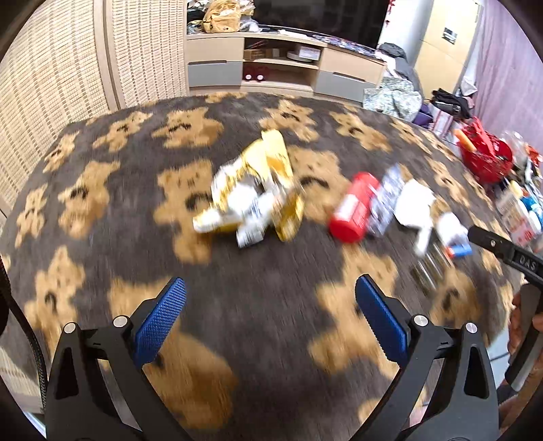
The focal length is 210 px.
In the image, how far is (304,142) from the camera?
289mm

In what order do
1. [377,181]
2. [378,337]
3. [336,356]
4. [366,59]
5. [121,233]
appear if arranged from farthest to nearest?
[366,59] > [377,181] > [121,233] > [336,356] > [378,337]

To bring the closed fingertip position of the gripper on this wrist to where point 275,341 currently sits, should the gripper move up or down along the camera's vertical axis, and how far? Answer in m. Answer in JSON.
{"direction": "down", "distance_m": 0.059}

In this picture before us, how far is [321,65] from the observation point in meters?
1.10

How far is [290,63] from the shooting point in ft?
3.74

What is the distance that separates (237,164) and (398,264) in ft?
0.63

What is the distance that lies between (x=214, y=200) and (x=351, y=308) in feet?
0.49

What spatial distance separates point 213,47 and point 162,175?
1282 mm

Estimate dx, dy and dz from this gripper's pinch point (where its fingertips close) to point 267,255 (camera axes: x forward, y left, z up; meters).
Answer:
(0.051, 0.004, 0.002)

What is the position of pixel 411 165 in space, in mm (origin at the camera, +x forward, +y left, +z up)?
(305, -250, 95)

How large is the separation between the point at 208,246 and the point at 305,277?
8.9cm

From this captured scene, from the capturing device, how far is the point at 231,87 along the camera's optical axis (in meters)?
1.21

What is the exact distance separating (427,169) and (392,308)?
1.206 feet

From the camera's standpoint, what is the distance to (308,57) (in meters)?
1.08

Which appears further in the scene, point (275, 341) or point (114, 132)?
point (114, 132)

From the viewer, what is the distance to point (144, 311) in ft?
0.23

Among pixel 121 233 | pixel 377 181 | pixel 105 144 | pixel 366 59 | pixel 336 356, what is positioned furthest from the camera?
pixel 366 59

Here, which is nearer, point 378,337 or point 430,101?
point 378,337

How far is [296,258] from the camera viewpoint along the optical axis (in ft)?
0.60

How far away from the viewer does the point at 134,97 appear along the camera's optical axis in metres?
0.48

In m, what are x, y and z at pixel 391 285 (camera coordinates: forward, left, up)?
(0.176, -0.118, -0.066)

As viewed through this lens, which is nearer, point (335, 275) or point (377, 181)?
point (335, 275)

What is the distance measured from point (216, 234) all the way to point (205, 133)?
174mm

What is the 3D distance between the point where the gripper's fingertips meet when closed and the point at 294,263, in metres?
0.05

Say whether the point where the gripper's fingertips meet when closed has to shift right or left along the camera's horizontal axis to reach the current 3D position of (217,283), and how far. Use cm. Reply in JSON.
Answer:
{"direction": "left", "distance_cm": 4.5}

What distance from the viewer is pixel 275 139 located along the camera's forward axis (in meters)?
0.18

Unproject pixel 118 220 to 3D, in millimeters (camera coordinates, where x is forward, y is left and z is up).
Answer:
(180, 166, -2)
